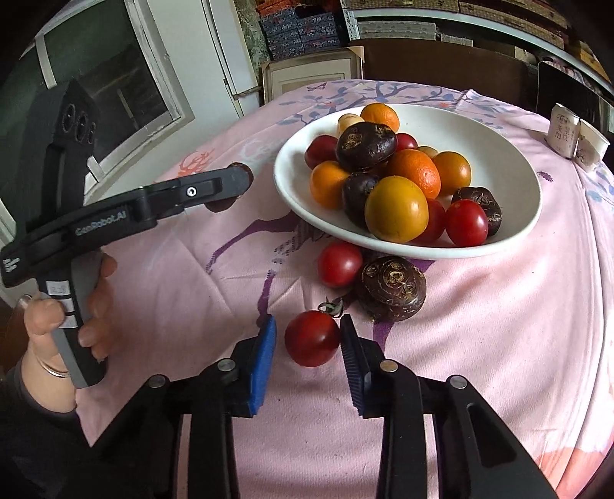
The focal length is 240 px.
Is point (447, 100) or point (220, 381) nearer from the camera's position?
point (220, 381)

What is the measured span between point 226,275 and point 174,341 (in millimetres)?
68

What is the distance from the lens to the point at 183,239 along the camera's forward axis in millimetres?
226

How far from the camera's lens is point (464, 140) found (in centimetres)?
21.0

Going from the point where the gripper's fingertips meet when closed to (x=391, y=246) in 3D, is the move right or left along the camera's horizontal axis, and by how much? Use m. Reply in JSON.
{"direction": "right", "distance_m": 0.043}

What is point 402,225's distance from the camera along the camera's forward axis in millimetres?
114

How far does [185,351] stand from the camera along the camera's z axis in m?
0.146

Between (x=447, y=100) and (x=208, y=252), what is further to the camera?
(x=447, y=100)

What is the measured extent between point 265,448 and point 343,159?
0.193 metres

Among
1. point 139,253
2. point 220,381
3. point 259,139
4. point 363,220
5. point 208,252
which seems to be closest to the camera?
point 220,381

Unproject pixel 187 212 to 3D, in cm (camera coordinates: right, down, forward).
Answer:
(-14.7, -6.0, 25.5)

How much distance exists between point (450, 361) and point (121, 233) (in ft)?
0.581

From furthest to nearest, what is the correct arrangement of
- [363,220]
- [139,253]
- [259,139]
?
1. [259,139]
2. [139,253]
3. [363,220]

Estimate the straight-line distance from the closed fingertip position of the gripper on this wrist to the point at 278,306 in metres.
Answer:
0.035

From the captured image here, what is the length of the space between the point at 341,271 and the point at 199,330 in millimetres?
110

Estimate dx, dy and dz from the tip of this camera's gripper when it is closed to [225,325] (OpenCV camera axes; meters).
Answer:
(-0.059, 0.008, 0.025)

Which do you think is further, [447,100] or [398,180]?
[447,100]

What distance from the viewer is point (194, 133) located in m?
1.063

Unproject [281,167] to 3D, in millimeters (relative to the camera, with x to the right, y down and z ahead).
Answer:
(-25, -85, 203)

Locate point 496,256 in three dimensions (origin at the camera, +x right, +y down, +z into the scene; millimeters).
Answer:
(141, -3, 136)

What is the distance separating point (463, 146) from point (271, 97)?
4.595 feet

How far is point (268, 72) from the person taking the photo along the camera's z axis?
1.108 metres

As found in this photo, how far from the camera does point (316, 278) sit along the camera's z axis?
16.2 centimetres

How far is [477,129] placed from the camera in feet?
0.642

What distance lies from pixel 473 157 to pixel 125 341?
0.402 m

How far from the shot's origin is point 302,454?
9.4cm

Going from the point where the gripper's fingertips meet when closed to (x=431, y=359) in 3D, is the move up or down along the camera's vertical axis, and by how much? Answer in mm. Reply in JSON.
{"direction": "down", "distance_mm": 18}
